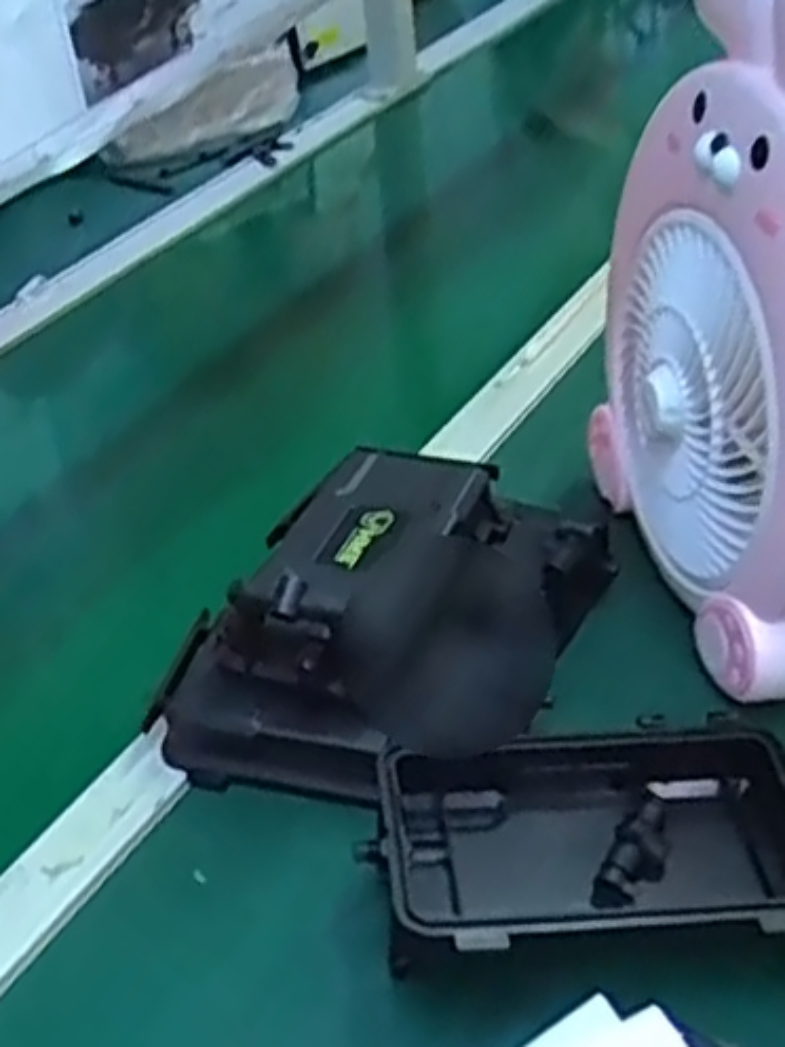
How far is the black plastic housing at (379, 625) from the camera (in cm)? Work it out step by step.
Edge pixels: (485, 465), (301, 794)
True size ≈ 19.5 cm
Apparent size = √((485 - 301)² + (794 - 465)²) = 377 px
Focal length ≈ 1260 px
Distance = focal length × true size / apparent size = 1260 × 19.5 / 377 = 65.2 cm
